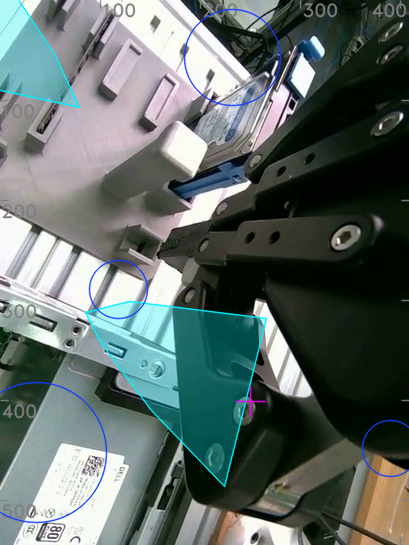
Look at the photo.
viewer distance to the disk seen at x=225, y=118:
28.9 cm
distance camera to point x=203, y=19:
111.9 cm
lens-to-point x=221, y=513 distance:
41.8 cm
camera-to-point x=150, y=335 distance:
36.5 cm
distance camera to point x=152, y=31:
35.5 cm
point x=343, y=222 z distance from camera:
6.6 cm
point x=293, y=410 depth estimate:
7.3 cm
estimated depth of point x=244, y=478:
6.9 cm
